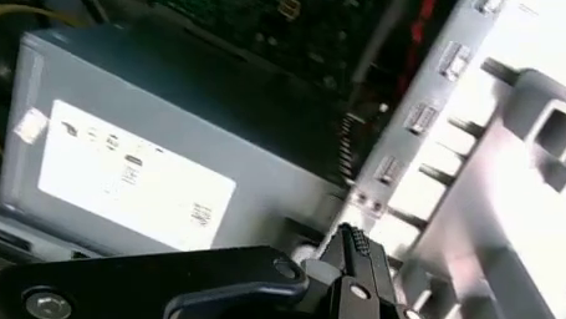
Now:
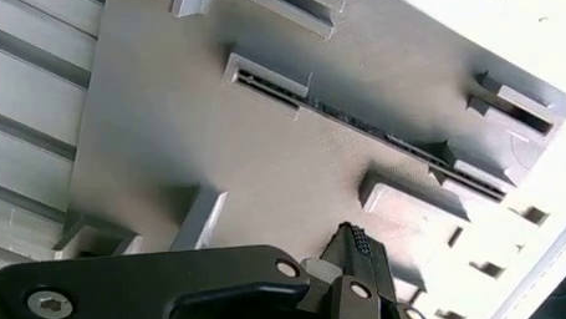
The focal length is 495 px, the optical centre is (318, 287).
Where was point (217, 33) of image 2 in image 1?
[547, 159]
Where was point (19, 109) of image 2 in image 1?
[398, 198]
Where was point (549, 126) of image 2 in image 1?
out of view
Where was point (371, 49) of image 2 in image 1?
out of view
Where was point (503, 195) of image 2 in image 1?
out of view
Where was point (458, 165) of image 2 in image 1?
out of view
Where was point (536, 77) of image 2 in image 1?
out of view
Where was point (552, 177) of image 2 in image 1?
out of view
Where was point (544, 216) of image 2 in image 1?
out of view
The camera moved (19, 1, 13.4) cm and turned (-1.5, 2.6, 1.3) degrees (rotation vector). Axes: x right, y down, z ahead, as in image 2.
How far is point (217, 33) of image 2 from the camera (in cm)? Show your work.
In image 1: (547, 159)
Lens distortion: small
With the camera's turn undone = (547, 159) rotated by (1.5, -2.6, -1.3) degrees = (519, 143)
Disparity in x = 519 − 217 = 302 px
Pixels from centre = 519 − 318 = 201 px
Depth = (focal length × move right − pixels from centre × move ahead) ÷ disparity = (495 × 19 − 201 × 13.4) ÷ 302 = (9405 − 2693.4) ÷ 302 = 6711.6 ÷ 302 = 22.2 cm
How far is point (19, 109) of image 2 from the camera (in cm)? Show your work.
In image 1: (398, 198)
Lens distortion: small
With the camera's turn undone = (398, 198) rotated by (1.5, -2.6, -1.3) degrees = (373, 184)
Disparity in x = 373 − 19 = 354 px
Pixels from centre = 373 − 318 = 55 px
Depth = (focal length × move right − pixels from centre × move ahead) ÷ disparity = (495 × 19 − 55 × 13.4) ÷ 354 = (9405 − 737) ÷ 354 = 8668 ÷ 354 = 24.5 cm
